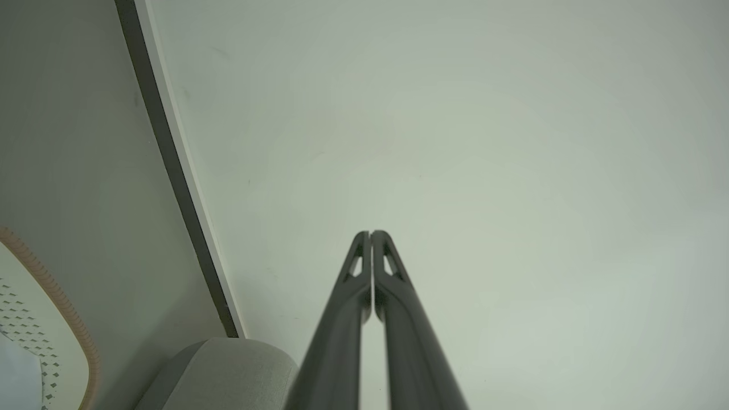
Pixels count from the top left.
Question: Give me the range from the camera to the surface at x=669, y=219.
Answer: Close to 66.1 cm.

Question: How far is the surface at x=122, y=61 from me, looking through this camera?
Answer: 51.8 cm.

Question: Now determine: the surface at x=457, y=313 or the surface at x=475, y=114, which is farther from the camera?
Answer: The surface at x=457, y=313 is further away.

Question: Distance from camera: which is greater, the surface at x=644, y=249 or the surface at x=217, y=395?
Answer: The surface at x=644, y=249 lies farther out.

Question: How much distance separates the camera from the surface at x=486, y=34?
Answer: The surface at x=486, y=34 sits about 50.9 cm away.

